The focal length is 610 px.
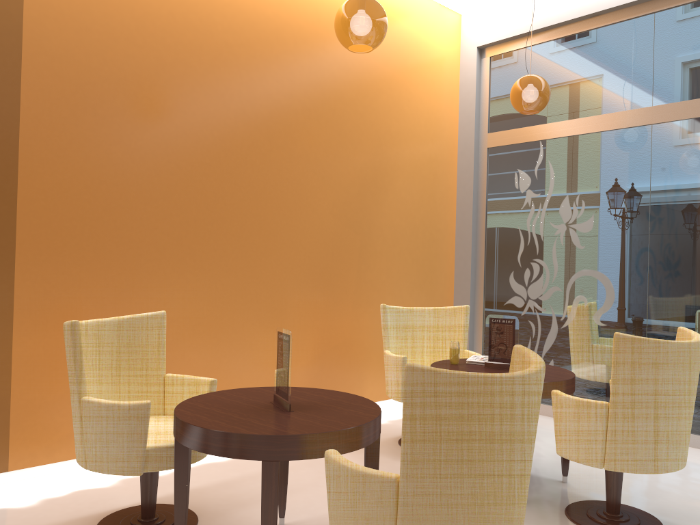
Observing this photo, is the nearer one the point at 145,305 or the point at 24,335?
the point at 24,335

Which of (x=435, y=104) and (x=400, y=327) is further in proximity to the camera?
(x=435, y=104)

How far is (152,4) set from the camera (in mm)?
3893

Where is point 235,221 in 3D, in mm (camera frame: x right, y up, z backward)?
(-820, 296, -4343)

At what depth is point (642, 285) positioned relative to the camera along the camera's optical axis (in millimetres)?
4872

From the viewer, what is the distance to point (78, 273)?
3601mm

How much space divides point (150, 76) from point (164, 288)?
4.49 ft

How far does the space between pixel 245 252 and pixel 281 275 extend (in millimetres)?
371

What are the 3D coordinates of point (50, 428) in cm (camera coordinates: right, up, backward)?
(-173, -96, -351)

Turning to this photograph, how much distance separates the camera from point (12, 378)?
337cm

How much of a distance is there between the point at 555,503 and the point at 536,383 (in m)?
1.88

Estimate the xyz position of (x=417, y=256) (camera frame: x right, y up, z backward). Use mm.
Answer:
(636, 55, -5727)

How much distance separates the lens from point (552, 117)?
216 inches

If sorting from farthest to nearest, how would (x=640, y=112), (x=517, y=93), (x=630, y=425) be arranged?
(x=640, y=112) > (x=517, y=93) > (x=630, y=425)

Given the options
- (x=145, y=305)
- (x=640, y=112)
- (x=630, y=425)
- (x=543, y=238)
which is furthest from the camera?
(x=543, y=238)

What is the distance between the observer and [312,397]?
2.81 m

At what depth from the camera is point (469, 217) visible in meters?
6.01

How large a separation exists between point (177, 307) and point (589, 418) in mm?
2602

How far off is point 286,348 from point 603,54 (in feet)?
13.6

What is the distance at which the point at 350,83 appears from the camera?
16.7 feet

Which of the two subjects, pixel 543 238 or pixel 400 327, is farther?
pixel 543 238

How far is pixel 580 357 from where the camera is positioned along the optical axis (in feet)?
17.2

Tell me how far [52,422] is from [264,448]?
197cm
